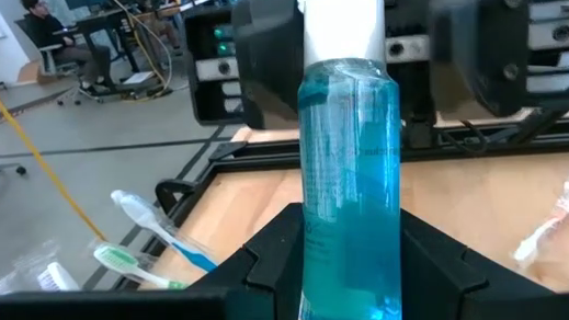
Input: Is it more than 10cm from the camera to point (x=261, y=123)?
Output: yes
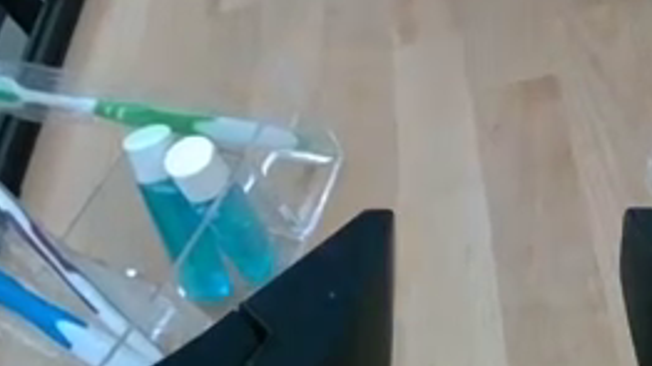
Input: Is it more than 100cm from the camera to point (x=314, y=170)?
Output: no
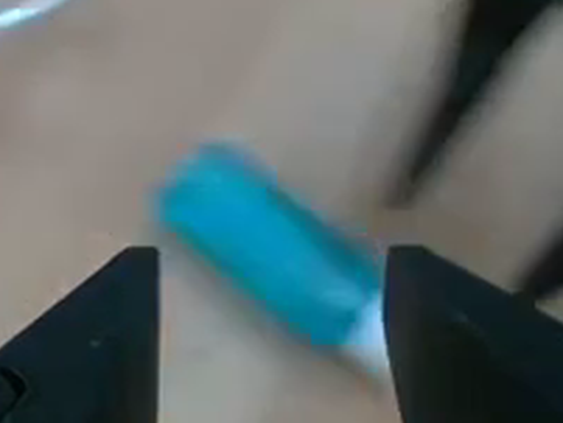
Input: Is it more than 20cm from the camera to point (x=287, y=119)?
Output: yes
